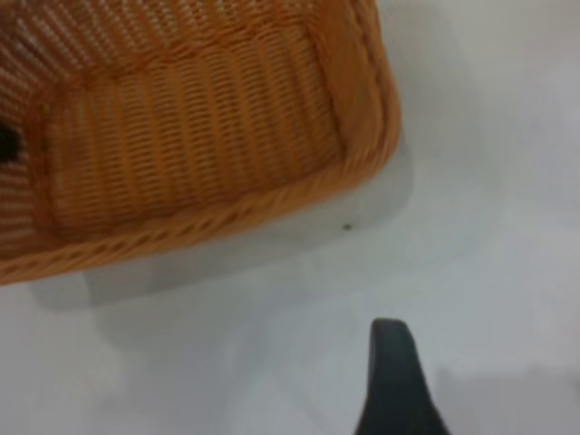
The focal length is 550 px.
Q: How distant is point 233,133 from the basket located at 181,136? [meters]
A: Roughly 0.041 m in a straight line.
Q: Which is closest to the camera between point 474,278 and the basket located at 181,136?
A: That's point 474,278.
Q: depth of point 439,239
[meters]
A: 0.356 m.
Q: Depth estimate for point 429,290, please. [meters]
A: Looks like 0.348 m.
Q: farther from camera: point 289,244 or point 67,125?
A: Point 67,125, by depth.
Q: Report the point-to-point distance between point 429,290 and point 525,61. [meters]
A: approx 0.172 m
